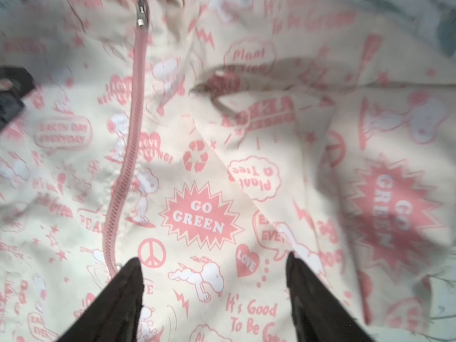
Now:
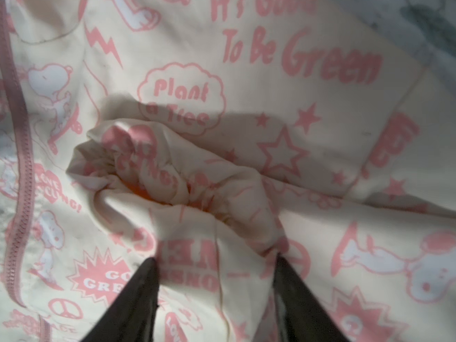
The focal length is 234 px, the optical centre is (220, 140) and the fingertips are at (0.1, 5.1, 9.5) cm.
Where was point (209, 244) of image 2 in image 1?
[285, 97]
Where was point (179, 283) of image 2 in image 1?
[269, 125]
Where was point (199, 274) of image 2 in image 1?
[282, 114]
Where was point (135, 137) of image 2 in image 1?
[227, 77]
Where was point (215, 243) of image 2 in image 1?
[289, 95]
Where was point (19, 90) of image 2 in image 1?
[143, 79]
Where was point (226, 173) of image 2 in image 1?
[284, 85]
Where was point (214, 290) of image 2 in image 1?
[292, 120]
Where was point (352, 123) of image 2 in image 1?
[348, 47]
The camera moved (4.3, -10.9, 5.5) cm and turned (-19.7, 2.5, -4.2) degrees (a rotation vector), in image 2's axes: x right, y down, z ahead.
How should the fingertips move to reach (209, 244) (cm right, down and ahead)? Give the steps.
Same point in image 1: (285, 97)
Lens distortion: small
Corrected for the turn = (285, 97) rotated by (19.7, -2.5, 4.2) degrees = (288, 11)
Parallax in y = 11 - 244 = -233 px
Pixels from centre = 11 - 140 = -129 px
Depth = (focal length * move down - pixels from centre * move ahead) / parallax = (234 * (-10.9) - (-129) * 5.5) / (-233) = (-2550.6 - (-709.5)) / (-233) = -1841.1 / (-233) = 7.9 cm
Right of the camera ≈ -0.4 cm
Down from the camera ≈ 3.3 cm
From the fingertips = (right, down, depth) - fingertips = (-0.4, 3.3, 7.9) - (0.1, 5.1, 9.5) = (-0.5, -1.8, -1.6) cm
Between the fingers? no
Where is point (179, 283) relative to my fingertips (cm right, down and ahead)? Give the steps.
Same point in image 1: (269, 125)
Lens distortion: small
Corrected for the turn = (269, 125) rotated by (19.7, -2.5, 4.2) degrees = (266, 43)
Parallax in y = 43 - 283 = -240 px
Pixels from centre = 43 - 140 = -97 px
Depth = (focal length * move down - pixels from centre * move ahead) / parallax = (234 * (-10.9) - (-97) * 5.5) / (-240) = (-2550.6 - (-533.5)) / (-240) = -2017.1 / (-240) = 8.4 cm
Right of the camera ≈ -1.5 cm
Down from the camera ≈ 4.8 cm
From the fingertips = (right, down, depth) - fingertips = (-1.5, 4.8, 8.4) - (0.1, 5.1, 9.5) = (-1.6, -0.3, -1.1) cm
Between the fingers? yes
